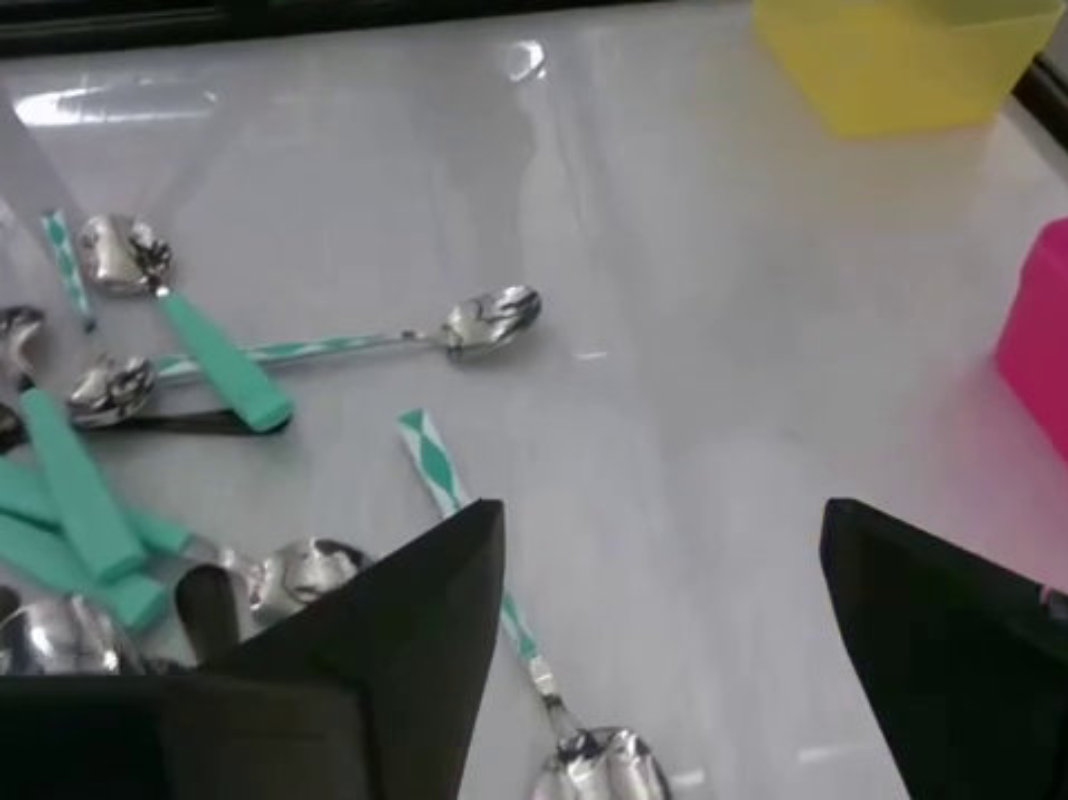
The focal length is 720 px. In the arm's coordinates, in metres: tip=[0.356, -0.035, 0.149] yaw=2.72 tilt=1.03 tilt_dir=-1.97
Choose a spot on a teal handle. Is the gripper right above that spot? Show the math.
Teal handle: pixel (101, 535)
Going straight down, the gripper lands at: (643, 752)
Offset right in the picture ≈ -0.194 m
Offset up in the picture ≈ 0.070 m
Picture right, in the arm's axes = (cos(yaw), sin(yaw)) = (cos(2.72), sin(2.72)) = (-0.912, 0.409)
Picture up, in the arm's axes = (-sin(yaw), cos(yaw)) = (-0.409, -0.912)
Move = offset right × picture right + offset up × picture up = -0.194 × (-0.912, 0.409) + 0.070 × (-0.409, -0.912) = (0.148, -0.143) m
New position = tip + move = (0.356, -0.035) + (0.148, -0.143) = (0.504, -0.178) m
Length of the move = √(0.148² + (-0.143)²) = 0.206 m
Lined up (within 0.02 m)? 0.206 ≥ 0.02, so no
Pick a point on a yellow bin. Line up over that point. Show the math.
Yellow bin: pixel (904, 63)
Going straight down, the gripper lands at: (643, 752)
Offset right in the picture ≈ 0.158 m
Offset up in the picture ≈ 0.337 m
Picture right, in the arm's axes = (cos(yaw), sin(yaw)) = (cos(2.72), sin(2.72)) = (-0.912, 0.409)
Picture up, in the arm's axes = (-sin(yaw), cos(yaw)) = (-0.409, -0.912)
Move = offset right × picture right + offset up × picture up = 0.158 × (-0.912, 0.409) + 0.337 × (-0.409, -0.912) = (-0.282, -0.243) m
New position = tip + move = (0.356, -0.035) + (-0.282, -0.243) = (0.074, -0.278) m
Length of the move = √((-0.282)² + (-0.243)²) = 0.372 m
Already lined up (within 0.02 m)? 0.372 ≥ 0.02, so no
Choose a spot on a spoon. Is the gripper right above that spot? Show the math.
Spoon: pixel (491, 317)
Going straight down, the gripper lands at: (643, 752)
Offset right in the picture ≈ -0.061 m
Offset up in the picture ≈ 0.183 m
Picture right, in the arm's axes = (cos(yaw), sin(yaw)) = (cos(2.72), sin(2.72)) = (-0.912, 0.409)
Picture up, in the arm's axes = (-sin(yaw), cos(yaw)) = (-0.409, -0.912)
Move = offset right × picture right + offset up × picture up = -0.061 × (-0.912, 0.409) + 0.183 × (-0.409, -0.912) = (-0.019, -0.192) m
New position = tip + move = (0.356, -0.035) + (-0.019, -0.192) = (0.337, -0.227) m
Length of the move = √((-0.019)² + (-0.192)²) = 0.193 m
Lined up (within 0.02 m)? 0.193 ≥ 0.02, so no
